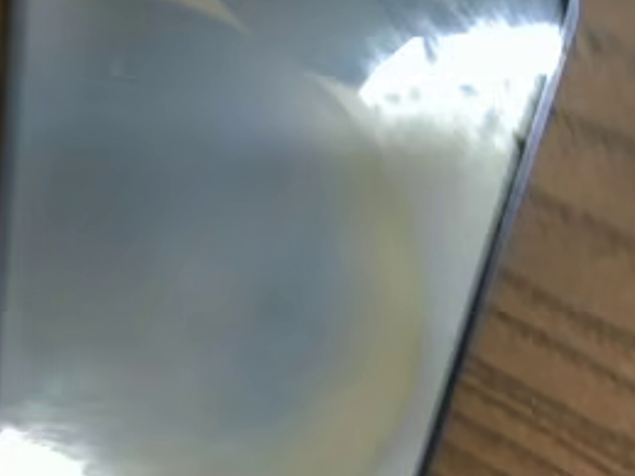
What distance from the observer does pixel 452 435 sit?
0.142 meters

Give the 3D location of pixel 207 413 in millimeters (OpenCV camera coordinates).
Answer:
(-18, 28, 126)

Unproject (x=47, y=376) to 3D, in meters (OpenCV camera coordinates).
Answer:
(-0.042, 0.022, 0.121)

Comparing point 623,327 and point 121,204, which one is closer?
point 121,204

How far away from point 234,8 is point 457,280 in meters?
0.051

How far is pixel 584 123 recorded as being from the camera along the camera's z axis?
127 mm

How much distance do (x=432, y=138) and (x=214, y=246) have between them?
35mm

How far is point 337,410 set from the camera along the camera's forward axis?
0.421 ft

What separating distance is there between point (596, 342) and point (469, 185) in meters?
0.041

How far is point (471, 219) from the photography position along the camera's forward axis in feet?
0.393

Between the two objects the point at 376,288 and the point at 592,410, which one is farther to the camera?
the point at 592,410

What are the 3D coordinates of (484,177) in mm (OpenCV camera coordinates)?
(23, -8, 118)

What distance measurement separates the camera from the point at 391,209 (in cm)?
11.8

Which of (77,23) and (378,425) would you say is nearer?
(77,23)

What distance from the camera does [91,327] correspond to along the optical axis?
0.119 metres

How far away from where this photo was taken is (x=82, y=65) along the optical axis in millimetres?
106

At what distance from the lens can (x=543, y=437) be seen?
0.145 m

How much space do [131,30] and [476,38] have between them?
1.82 inches

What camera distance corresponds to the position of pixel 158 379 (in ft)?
0.403

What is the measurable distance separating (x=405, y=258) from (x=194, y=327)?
3.3 cm
